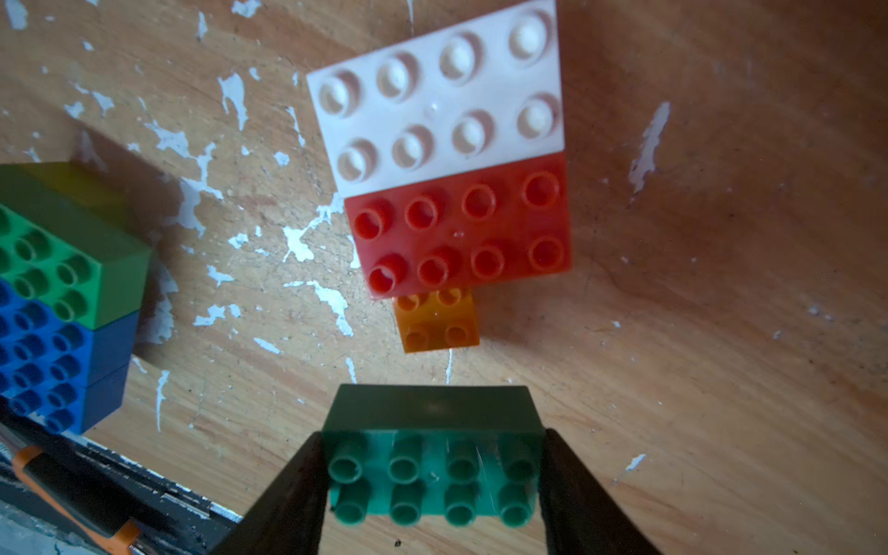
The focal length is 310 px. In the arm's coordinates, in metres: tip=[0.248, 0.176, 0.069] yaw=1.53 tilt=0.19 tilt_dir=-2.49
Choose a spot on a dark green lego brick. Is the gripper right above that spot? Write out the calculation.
Dark green lego brick: at (427, 449)
Going straight down, the gripper lands at: (437, 448)
Offset right in the image ≈ -0.002 m
Offset up in the image ≈ 0.008 m
Image right, in the arm's axes = (cos(yaw), sin(yaw)) = (cos(1.53), sin(1.53)) = (0.041, 0.999)
Image up, in the arm's axes = (-sin(yaw), cos(yaw)) = (-0.999, 0.041)
Move = offset right · image right + offset up · image up = -0.002 · (0.041, 0.999) + 0.008 · (-0.999, 0.041) = (-0.008, -0.002) m
New position = tip + move = (0.248, 0.176) + (-0.008, -0.002) = (0.240, 0.174) m
Length of the move = √((-0.008)² + (-0.002)²) = 0.008 m
Lined up (within 0.02 m)? 0.008 < 0.02, so yes
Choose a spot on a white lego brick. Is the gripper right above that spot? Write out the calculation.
White lego brick: at (442, 105)
Going straight down, the gripper lands at: (437, 448)
Offset right in the image ≈ -0.002 m
Offset up in the image ≈ 0.091 m
Image right, in the arm's axes = (cos(yaw), sin(yaw)) = (cos(1.53), sin(1.53)) = (0.041, 0.999)
Image up, in the arm's axes = (-sin(yaw), cos(yaw)) = (-0.999, 0.041)
Move = offset right · image right + offset up · image up = -0.002 · (0.041, 0.999) + 0.091 · (-0.999, 0.041) = (-0.091, 0.002) m
New position = tip + move = (0.248, 0.176) + (-0.091, 0.002) = (0.157, 0.178) m
Length of the move = √((-0.091)² + 0.002²) = 0.091 m
Lined up (within 0.02 m)? 0.091 ≥ 0.02, so no
